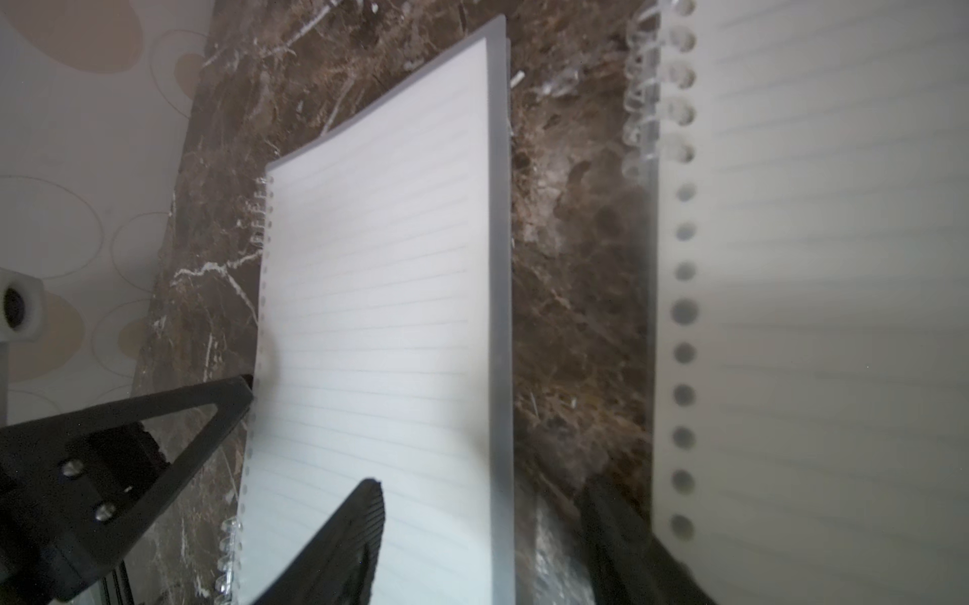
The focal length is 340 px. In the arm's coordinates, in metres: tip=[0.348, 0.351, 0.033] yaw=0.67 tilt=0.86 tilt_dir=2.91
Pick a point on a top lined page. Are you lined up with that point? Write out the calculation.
Top lined page: at (812, 475)
Spot straight below the gripper: (519, 475)
Gap right in the image ≈ 0.071 m
Gap up in the image ≈ 0.013 m
Image right, in the arm's axes = (cos(yaw), sin(yaw)) = (cos(0.67), sin(0.67)) = (0.784, 0.621)
Image up, in the arm's axes = (-sin(yaw), cos(yaw)) = (-0.621, 0.784)
Move = gap right × image right + gap up × image up = 0.071 × (0.784, 0.621) + 0.013 × (-0.621, 0.784) = (0.048, 0.054) m
Goal = tip + move = (0.348, 0.351) + (0.048, 0.054) = (0.396, 0.405) m
Distance to move = √(0.048² + 0.054²) = 0.072 m
Lined up (within 0.02 m)? 0.072 ≥ 0.02, so no
